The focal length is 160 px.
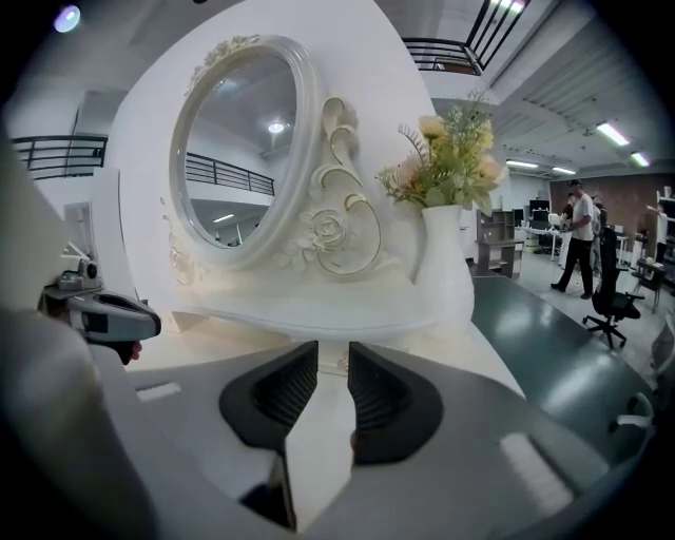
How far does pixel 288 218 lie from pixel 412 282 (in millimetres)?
271

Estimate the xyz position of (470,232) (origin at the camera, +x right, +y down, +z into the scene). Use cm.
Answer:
(283.0, -69.2, 271.3)

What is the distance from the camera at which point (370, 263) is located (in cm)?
29.5

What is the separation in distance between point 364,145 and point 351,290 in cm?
27.1

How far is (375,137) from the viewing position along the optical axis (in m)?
0.246

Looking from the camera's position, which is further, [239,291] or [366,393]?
[239,291]

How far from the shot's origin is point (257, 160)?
3662 mm

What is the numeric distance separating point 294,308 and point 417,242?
0.249 m

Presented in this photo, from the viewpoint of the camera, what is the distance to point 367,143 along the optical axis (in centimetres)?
25.2

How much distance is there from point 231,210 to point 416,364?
17.124 feet

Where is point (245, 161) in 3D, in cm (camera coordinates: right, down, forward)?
(-246.3, -283.9, 357.2)

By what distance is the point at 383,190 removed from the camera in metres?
0.268

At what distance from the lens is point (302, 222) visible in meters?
0.306

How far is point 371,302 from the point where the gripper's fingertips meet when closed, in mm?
138

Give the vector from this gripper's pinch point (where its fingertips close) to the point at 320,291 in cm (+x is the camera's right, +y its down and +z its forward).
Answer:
(-2.2, -0.4, 19.2)

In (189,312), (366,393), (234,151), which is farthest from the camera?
(234,151)

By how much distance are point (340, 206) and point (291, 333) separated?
22.7cm

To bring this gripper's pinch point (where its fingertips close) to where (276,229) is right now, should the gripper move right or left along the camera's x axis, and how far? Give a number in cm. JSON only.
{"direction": "left", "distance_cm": 11.3}

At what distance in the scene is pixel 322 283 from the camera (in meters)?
0.328

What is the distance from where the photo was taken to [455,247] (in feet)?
0.699

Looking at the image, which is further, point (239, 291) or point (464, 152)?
point (239, 291)

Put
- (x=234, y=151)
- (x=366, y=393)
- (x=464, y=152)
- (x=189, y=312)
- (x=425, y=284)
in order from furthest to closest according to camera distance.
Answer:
(x=234, y=151) → (x=189, y=312) → (x=425, y=284) → (x=464, y=152) → (x=366, y=393)

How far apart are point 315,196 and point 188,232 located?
422 mm

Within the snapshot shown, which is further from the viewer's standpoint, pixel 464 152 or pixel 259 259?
pixel 259 259

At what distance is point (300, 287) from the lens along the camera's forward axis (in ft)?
1.110

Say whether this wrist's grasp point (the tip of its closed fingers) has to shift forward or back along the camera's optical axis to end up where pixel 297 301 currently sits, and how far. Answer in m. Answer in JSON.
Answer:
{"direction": "forward", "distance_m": 0.167}

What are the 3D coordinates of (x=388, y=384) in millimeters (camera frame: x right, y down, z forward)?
(26, 58, 65)
